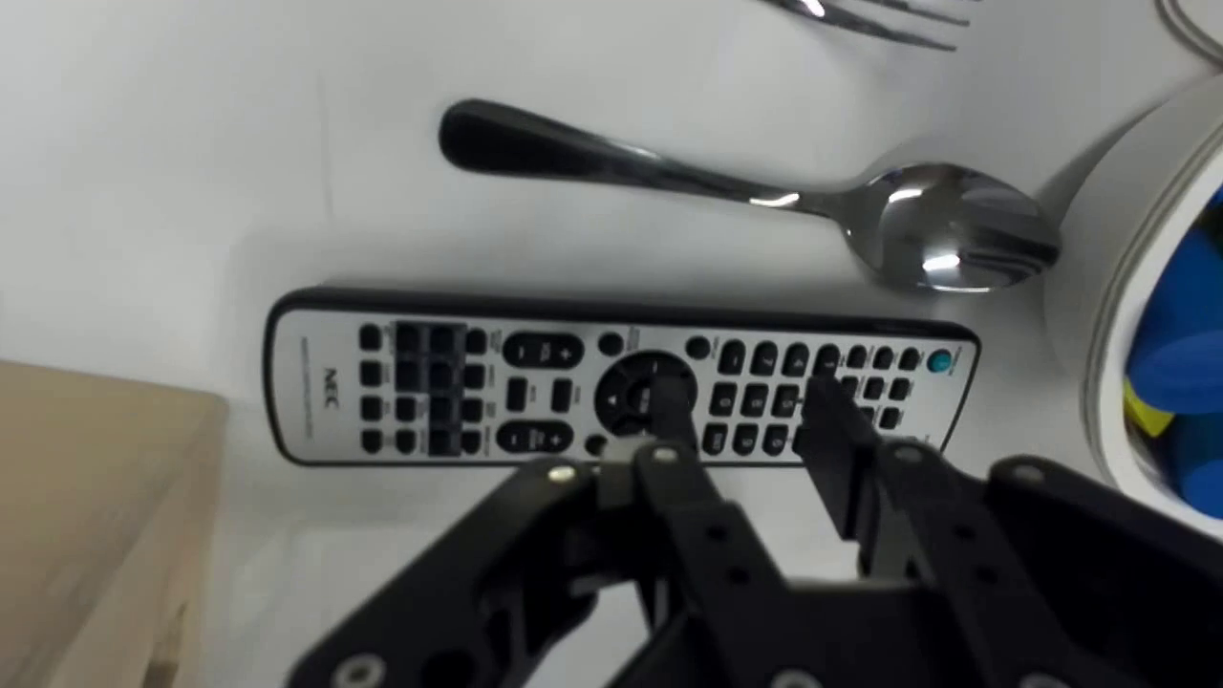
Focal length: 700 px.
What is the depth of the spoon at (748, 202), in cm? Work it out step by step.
Real size ≈ 18.1 cm
Edges: (449, 162), (1061, 245)
Apparent size = √((1061 − 449)² + (245 − 162)²) = 618 px
Depth = focal length × real size / apparent size = 700 × 18.1 / 618 = 20.5 cm
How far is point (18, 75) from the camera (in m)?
0.16
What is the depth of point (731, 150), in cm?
19.7
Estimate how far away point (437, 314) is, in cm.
18.1
